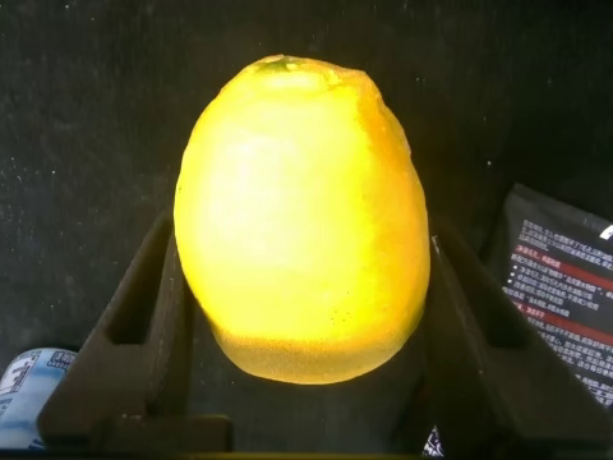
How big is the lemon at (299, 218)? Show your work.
Physical span ≈ 7.9 cm
Edges: (277, 57), (323, 382)
Span in the image = √((323 − 277)² + (382 − 57)²) = 328 px
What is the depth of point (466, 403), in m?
0.086
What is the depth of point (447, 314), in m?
0.098
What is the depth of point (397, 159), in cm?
9.1
